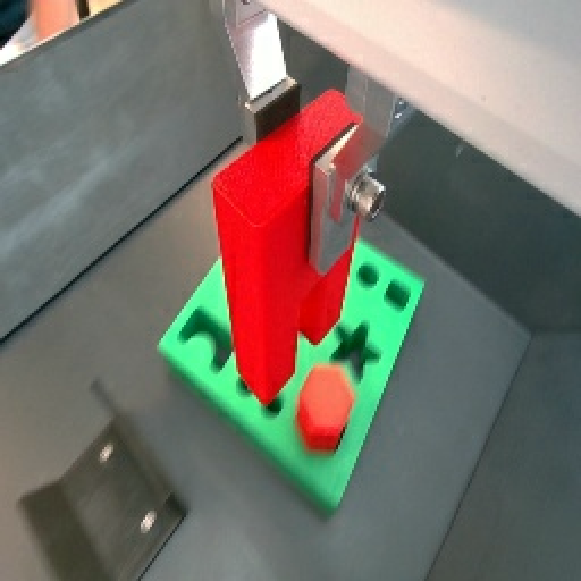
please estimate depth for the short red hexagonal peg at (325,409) Around 12.4 in.
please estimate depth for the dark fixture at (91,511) Around 14.3 in.
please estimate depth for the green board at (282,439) Around 14.0 in.
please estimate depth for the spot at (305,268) Around 6.1 in.
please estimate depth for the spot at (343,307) Around 16.5 in.
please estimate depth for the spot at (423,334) Around 18.2 in.
